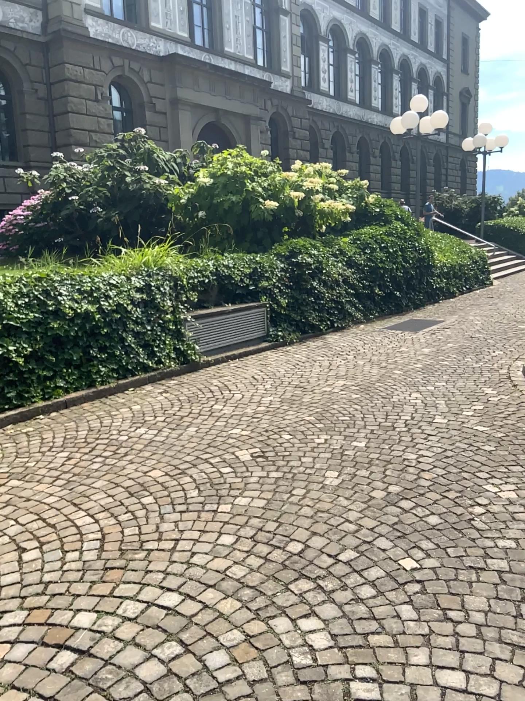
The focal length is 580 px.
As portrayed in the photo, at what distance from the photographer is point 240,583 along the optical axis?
8.46 feet

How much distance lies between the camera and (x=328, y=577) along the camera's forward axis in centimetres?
261

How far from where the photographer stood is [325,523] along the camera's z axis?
309 centimetres

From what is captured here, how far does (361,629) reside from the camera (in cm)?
226

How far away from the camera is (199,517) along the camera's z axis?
10.5 ft

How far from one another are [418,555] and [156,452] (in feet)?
7.21

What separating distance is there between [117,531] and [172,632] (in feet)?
2.93

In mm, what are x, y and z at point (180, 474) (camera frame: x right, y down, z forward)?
(-534, 863, 3836)

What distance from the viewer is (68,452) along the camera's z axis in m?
4.38

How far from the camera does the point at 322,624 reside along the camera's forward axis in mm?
2297

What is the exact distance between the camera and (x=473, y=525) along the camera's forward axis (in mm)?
2984

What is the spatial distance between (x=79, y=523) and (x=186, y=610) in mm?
1019

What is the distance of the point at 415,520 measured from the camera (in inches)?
121

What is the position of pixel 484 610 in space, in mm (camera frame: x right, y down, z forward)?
(896, 1076, 2340)

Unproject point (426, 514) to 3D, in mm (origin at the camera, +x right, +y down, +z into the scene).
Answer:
(886, 921, 3117)

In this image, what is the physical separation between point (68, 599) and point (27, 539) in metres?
0.63
